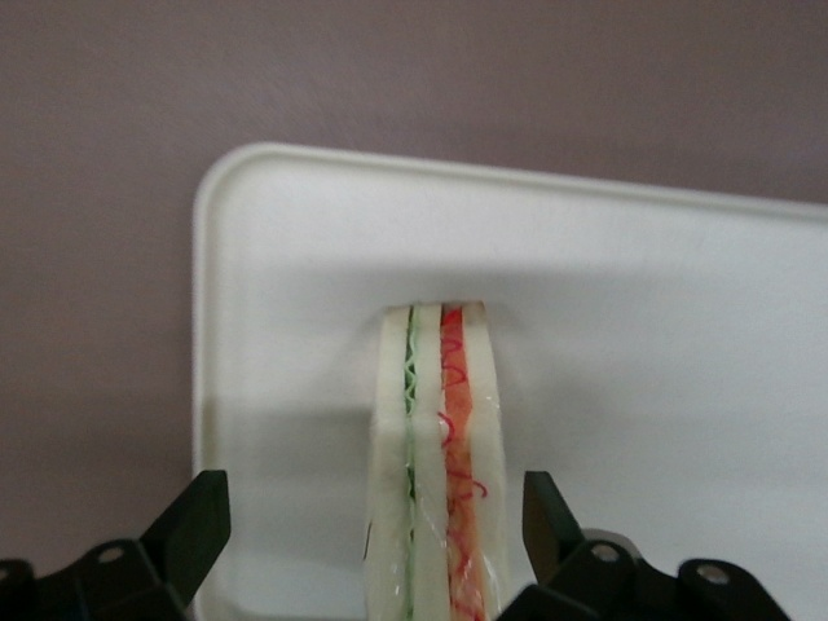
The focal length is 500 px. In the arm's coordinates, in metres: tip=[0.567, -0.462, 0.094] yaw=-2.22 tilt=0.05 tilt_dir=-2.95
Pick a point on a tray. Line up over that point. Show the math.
Tray: at (660, 316)
Spot straight below the gripper: (383, 426)
Gap right in the image ≈ 0.136 m
Gap up in the image ≈ 0.034 m
Image right, in the arm's axes = (cos(yaw), sin(yaw)) = (cos(-2.22), sin(-2.22)) = (-0.605, -0.797)
Image up, in the arm's axes = (-sin(yaw), cos(yaw)) = (0.797, -0.605)
Move = gap right × image right + gap up × image up = 0.136 × (-0.605, -0.797) + 0.034 × (0.797, -0.605) = (-0.055, -0.129) m
Goal = tip + move = (0.567, -0.462) + (-0.055, -0.129) = (0.512, -0.591) m
Length of the move = √((-0.055)² + (-0.129)²) = 0.140 m
Lined up before moving (within 0.02 m)? 0.140 ≥ 0.02, so no
